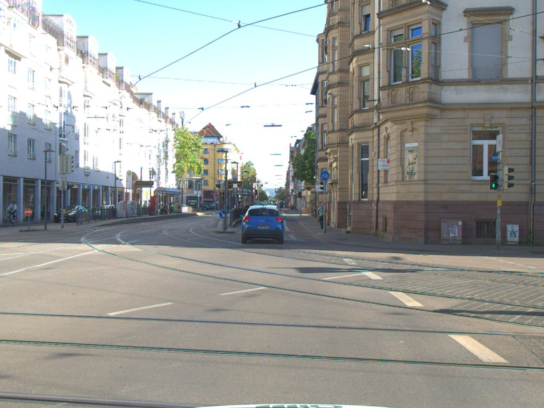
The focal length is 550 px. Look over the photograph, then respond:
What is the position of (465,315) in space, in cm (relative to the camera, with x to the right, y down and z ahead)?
(302, 165, 856)

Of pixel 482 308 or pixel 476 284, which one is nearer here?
pixel 482 308

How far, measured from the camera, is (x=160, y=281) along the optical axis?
12.0 m

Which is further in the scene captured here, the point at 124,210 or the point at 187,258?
the point at 124,210

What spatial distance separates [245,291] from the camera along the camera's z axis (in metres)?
10.7

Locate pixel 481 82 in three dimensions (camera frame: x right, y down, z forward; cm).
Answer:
(853, -473, 2238)

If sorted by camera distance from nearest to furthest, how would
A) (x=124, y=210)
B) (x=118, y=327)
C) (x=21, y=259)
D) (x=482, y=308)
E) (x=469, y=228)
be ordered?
(x=118, y=327) < (x=482, y=308) < (x=21, y=259) < (x=469, y=228) < (x=124, y=210)

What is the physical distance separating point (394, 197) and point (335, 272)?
11991mm

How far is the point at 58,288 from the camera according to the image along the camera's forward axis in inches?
426

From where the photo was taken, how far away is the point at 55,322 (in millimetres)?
8038

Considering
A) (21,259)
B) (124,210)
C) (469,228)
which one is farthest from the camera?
(124,210)

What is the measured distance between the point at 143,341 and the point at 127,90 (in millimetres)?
70033

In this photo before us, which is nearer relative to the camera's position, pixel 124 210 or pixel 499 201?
pixel 499 201

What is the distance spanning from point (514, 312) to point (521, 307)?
0.39 metres

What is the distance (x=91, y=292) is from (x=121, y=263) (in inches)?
187

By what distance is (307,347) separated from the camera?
268 inches

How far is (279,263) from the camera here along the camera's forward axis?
15.2 metres

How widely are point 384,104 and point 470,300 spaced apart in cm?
1504

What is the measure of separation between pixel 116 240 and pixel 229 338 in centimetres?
1644

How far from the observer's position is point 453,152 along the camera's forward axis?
22626 millimetres

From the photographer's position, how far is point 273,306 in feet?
30.1

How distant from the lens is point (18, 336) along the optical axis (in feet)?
23.8

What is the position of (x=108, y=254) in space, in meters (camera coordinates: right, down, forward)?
(-5.18, 1.53, 17.38)
